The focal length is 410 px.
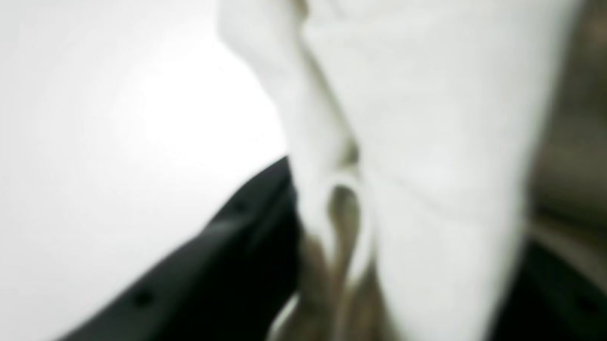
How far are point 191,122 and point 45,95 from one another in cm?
5.9

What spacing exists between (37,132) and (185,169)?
0.205ft

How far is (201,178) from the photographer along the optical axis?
0.486 ft

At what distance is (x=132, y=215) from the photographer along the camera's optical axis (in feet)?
0.534

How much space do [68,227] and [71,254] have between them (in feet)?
0.037

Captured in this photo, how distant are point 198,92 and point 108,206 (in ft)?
0.198

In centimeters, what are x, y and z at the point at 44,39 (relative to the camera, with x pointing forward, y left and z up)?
(15.7, 8.9, 4.6)

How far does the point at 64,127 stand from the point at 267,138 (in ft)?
0.265

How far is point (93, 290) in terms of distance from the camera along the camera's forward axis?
17.9 cm

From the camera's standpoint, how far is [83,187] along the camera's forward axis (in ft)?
0.550

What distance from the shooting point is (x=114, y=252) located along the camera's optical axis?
170mm

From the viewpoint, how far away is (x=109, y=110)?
6.10 inches

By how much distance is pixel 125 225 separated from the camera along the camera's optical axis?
0.165 meters

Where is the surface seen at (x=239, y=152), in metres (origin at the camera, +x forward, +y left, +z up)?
(0.140, 0.020, 0.006)

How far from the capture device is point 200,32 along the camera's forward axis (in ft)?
0.443

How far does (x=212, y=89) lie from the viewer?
5.44 inches

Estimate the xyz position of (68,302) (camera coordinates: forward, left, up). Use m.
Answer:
(0.186, 0.097, -0.055)
